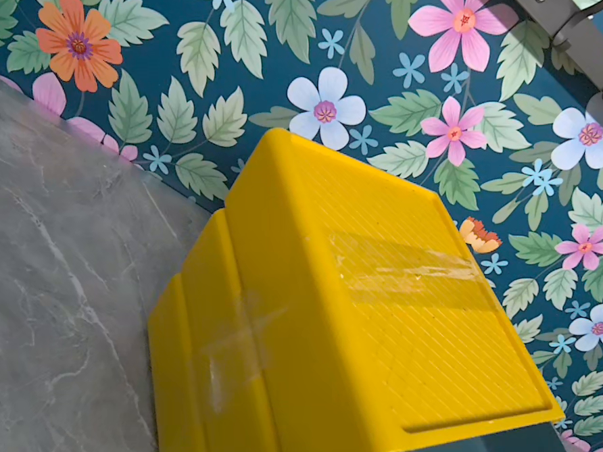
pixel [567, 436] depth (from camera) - 75.3 cm
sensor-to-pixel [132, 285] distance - 45.1 cm
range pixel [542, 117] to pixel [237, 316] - 39.7 cm
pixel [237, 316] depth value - 29.2 cm
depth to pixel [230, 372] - 28.5 cm
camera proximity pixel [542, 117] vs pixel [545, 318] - Pixel [542, 117]
